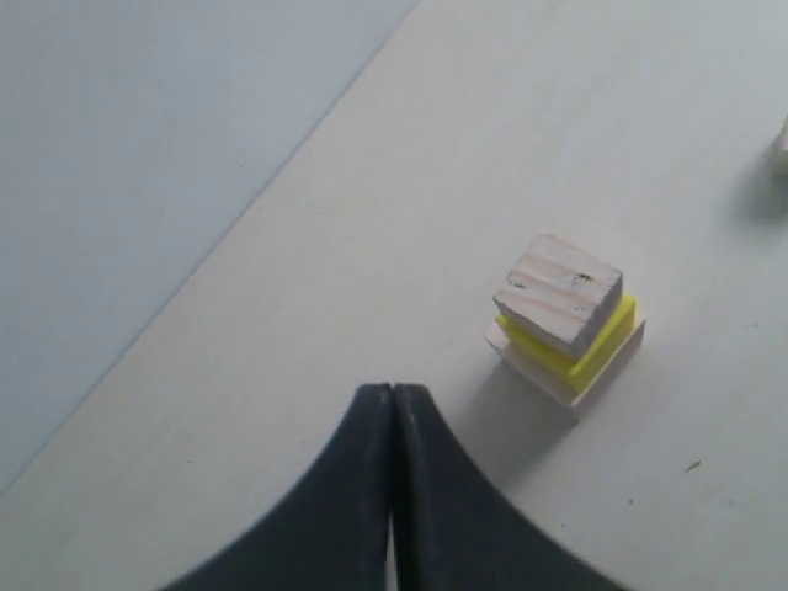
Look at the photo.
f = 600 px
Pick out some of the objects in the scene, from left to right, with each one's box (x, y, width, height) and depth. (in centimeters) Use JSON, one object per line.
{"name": "wooden block", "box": [485, 319, 160, 100], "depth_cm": 42.2}
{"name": "wooden block", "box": [494, 235, 129, 126], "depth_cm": 32.7}
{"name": "yellow block", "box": [496, 293, 141, 100], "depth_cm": 37.1}
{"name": "wooden block", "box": [773, 119, 15, 56], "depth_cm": 46.7}

